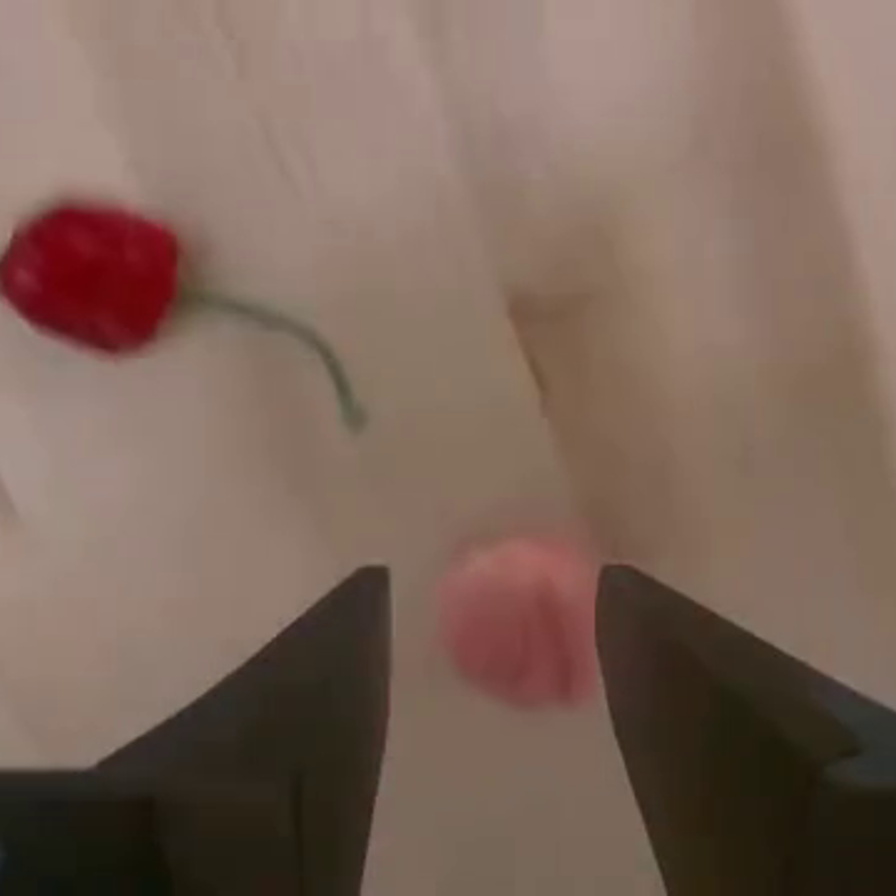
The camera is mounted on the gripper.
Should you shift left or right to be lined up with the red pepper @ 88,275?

left

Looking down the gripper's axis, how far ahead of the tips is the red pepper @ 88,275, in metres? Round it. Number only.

0.03

